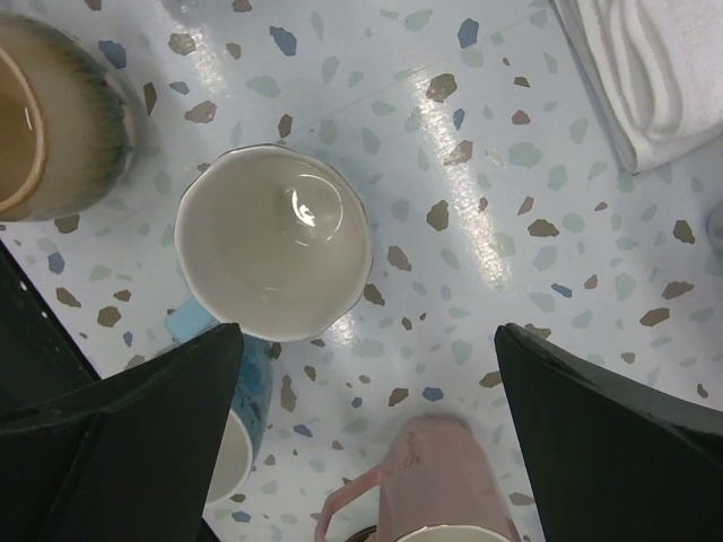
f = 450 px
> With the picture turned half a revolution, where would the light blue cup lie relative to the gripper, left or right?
right
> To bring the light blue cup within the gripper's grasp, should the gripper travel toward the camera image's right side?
no
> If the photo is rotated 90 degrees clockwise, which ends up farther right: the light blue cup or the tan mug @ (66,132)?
the tan mug
